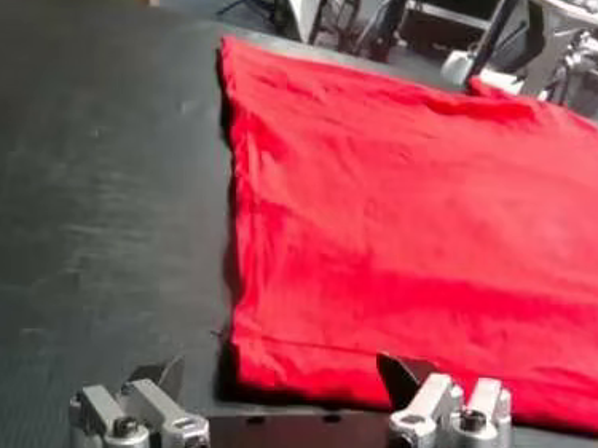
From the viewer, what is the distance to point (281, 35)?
3.238 meters

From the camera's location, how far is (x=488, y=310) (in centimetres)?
31.3

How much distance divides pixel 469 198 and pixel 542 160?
0.507ft

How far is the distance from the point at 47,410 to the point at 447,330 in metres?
0.203

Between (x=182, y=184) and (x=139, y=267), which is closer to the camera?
(x=139, y=267)

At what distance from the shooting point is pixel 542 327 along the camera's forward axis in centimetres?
31.7

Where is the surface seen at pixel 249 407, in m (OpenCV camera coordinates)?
(-0.021, 0.077, 0.217)

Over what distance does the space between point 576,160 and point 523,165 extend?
0.270 ft

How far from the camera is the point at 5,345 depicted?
0.204m

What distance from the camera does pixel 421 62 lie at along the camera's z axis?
3613mm

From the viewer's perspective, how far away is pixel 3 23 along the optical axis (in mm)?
443

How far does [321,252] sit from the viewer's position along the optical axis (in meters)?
0.303

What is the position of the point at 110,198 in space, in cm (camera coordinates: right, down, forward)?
(-11.0, -1.5, 29.9)

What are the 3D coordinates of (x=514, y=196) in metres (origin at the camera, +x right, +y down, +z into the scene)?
(0.177, -0.022, 0.446)

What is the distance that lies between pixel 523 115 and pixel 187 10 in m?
2.954

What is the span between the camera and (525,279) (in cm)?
34.9

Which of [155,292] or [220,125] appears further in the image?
[220,125]

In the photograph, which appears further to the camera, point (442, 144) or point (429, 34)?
point (429, 34)

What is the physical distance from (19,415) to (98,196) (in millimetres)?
142

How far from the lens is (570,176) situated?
0.516 meters

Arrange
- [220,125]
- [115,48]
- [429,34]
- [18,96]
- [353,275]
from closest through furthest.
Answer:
[353,275]
[18,96]
[220,125]
[115,48]
[429,34]

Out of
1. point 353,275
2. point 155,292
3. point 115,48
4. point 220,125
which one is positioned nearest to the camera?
point 155,292

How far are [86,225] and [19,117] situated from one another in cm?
11.9
